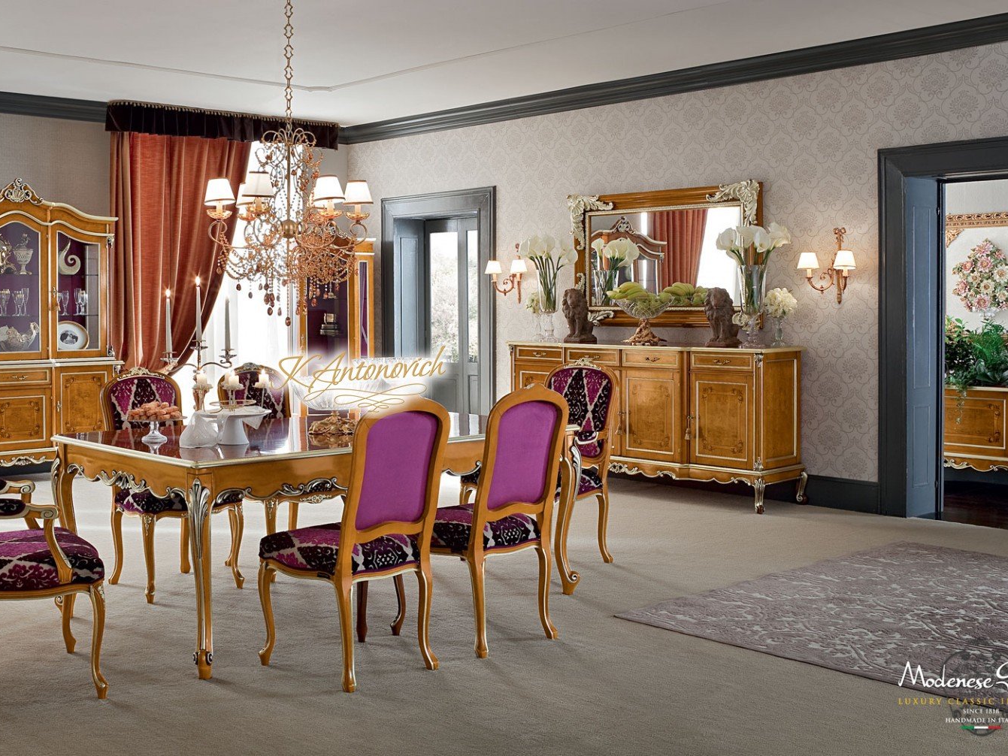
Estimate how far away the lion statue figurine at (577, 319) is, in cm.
808.6
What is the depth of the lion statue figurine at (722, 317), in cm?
719.1
